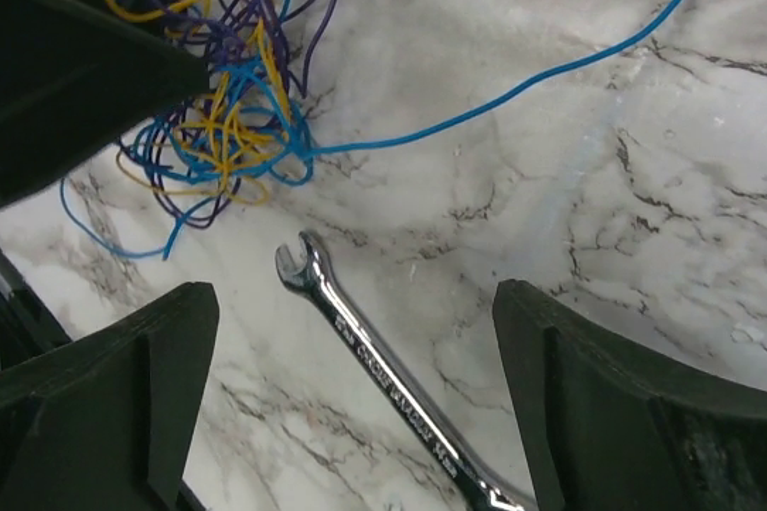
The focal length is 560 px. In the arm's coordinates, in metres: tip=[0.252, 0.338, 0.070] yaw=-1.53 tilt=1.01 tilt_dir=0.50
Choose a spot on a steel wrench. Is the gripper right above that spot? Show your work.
Steel wrench: pixel (402, 402)
Where the gripper would land: (448, 275)
Gap right in the picture ≈ -0.019 m
Gap up in the picture ≈ -0.047 m
Picture right, in the arm's axes = (cos(yaw), sin(yaw)) = (cos(-1.53), sin(-1.53)) = (0.041, -0.999)
Picture up, in the arm's axes = (-sin(yaw), cos(yaw)) = (0.999, 0.041)
Move = gap right × picture right + gap up × picture up = -0.019 × (0.041, -0.999) + (-0.047) × (0.999, 0.041) = (-0.048, 0.017) m
New position = tip + move = (0.252, 0.338) + (-0.048, 0.017) = (0.204, 0.355) m
Distance to move = √((-0.048)² + 0.017²) = 0.051 m
Lined up (within 0.02 m)? 0.051 ≥ 0.02, so no
